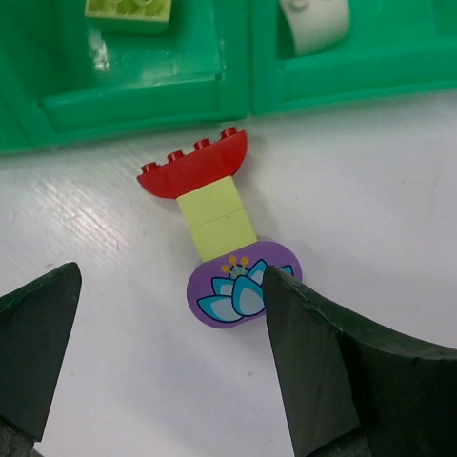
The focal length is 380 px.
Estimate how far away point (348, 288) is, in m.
0.226
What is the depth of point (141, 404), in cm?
24.4
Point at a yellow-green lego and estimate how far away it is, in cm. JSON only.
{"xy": [228, 233], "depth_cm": 20.0}
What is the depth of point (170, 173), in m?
0.201
